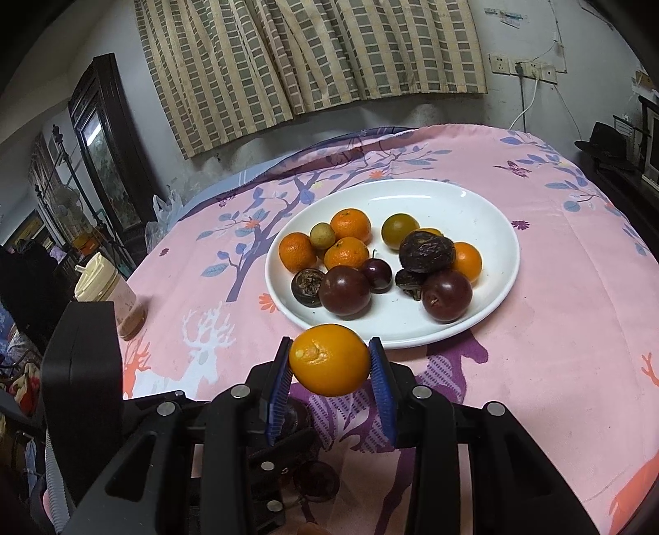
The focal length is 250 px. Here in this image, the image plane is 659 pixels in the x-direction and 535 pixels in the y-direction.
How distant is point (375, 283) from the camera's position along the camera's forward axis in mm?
215

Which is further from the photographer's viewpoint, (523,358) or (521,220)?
(521,220)

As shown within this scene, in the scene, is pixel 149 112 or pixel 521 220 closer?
pixel 521 220

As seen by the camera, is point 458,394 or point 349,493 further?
point 458,394

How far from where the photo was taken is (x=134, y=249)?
1456 mm

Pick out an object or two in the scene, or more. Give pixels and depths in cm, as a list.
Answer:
- orange [330, 359]: 9.7 cm
- plate [486, 206]: 23.9 cm

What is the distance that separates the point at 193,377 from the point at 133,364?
0.405 ft

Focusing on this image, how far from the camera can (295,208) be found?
413 mm

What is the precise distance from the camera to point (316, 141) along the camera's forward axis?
1013mm

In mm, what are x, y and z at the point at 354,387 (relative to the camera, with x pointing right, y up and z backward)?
(10, -46, -102)

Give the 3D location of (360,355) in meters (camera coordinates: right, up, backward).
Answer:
(0.012, -0.031, -0.102)

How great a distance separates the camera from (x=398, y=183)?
12.71 inches

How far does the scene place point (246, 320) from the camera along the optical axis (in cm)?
25.2

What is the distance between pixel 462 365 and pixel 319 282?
0.138 m

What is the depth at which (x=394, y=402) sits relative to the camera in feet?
0.242

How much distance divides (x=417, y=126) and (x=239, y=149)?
33.13 inches

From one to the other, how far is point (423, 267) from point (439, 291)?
22 millimetres

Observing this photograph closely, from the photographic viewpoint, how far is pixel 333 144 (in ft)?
1.612
